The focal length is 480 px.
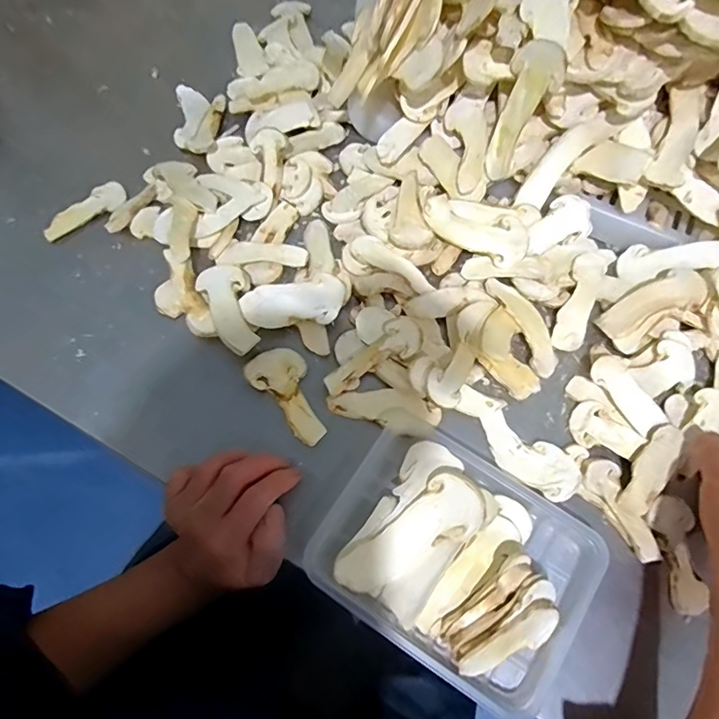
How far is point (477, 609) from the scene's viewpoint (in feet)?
1.005

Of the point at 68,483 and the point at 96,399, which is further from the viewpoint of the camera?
the point at 68,483

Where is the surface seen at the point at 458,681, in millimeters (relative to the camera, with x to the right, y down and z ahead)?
(65, 211, 303)

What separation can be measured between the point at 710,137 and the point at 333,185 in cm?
31.6

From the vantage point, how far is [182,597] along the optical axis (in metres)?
0.351

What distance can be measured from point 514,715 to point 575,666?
5.7 centimetres

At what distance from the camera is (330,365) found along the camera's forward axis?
1.292 feet

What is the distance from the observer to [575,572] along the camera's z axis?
32.8cm

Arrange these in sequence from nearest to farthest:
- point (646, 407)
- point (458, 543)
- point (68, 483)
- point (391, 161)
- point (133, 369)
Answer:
1. point (458, 543)
2. point (646, 407)
3. point (133, 369)
4. point (391, 161)
5. point (68, 483)

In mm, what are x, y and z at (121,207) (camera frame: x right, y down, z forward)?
(-212, -135, 441)

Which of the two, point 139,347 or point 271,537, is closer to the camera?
point 271,537

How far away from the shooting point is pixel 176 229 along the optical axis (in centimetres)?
41.7

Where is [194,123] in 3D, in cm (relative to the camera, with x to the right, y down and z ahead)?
(-15.9, -22.8, 47.8)

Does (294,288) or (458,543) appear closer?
(458,543)

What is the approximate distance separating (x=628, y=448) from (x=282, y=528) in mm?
268

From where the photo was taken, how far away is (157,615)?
1.143ft

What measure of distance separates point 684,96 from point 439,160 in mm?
200

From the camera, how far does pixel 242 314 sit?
15.58 inches

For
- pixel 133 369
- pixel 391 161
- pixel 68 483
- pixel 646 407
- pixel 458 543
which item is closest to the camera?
pixel 458 543

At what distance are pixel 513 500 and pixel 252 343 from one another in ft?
0.770

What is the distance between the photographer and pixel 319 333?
1.314 feet

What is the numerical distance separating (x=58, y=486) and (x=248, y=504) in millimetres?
1078

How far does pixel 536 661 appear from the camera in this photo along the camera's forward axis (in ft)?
1.032
